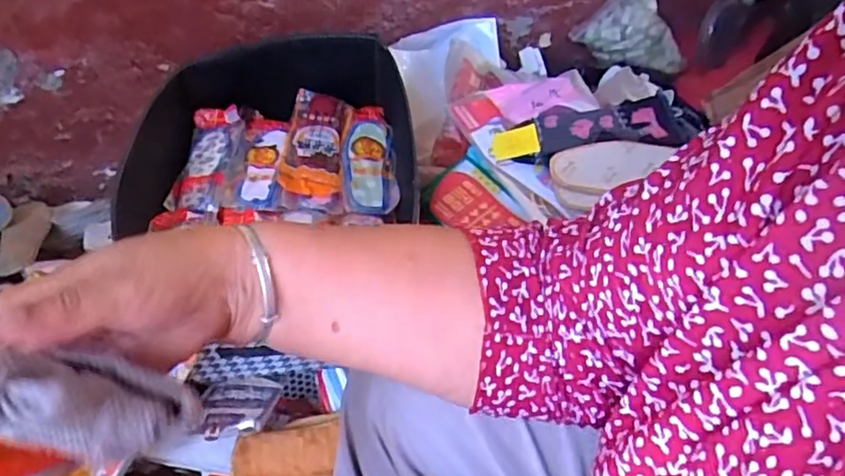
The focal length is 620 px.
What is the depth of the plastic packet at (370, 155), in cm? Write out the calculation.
Endpoints: (370, 106), (373, 216)
Real size ≈ 15.6 cm
Size in pixels = √((373 - 370)² + (216 - 106)²) = 110 px
Distance from the camera = focal length · real size / size in pixels = 620 · 15.6 / 110 = 87.9 cm
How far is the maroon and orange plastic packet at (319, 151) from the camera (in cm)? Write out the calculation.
Endpoints: (318, 92), (308, 212)
Real size ≈ 16.9 cm
Size in pixels = √((318 - 308)² + (212 - 92)²) = 120 px
Distance from the camera = focal length · real size / size in pixels = 620 · 16.9 / 120 = 87.3 cm
